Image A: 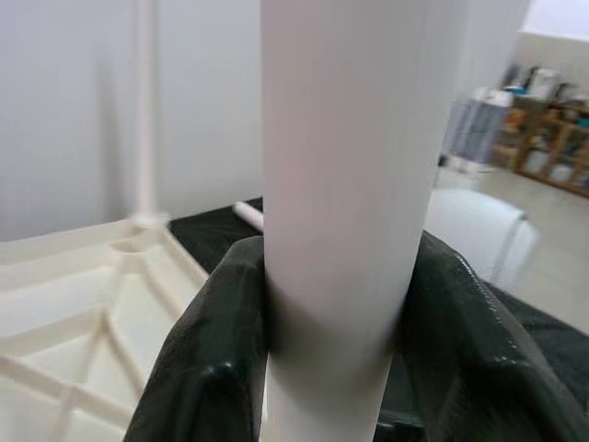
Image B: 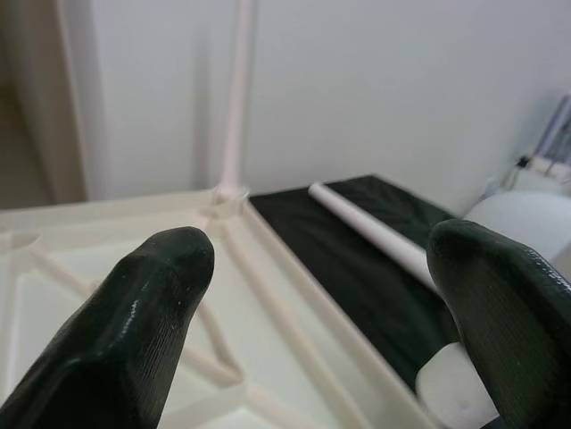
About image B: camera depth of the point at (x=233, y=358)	32 centimetres
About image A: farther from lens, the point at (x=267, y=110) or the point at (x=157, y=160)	the point at (x=157, y=160)
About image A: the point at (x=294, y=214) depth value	6 centimetres
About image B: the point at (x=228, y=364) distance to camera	32 centimetres
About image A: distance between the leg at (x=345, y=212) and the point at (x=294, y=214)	1 centimetre
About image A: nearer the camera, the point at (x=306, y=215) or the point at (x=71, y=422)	the point at (x=306, y=215)
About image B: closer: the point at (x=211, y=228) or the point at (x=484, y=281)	the point at (x=484, y=281)
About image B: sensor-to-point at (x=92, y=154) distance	51 centimetres
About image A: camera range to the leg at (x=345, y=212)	6 centimetres
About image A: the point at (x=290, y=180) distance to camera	6 centimetres
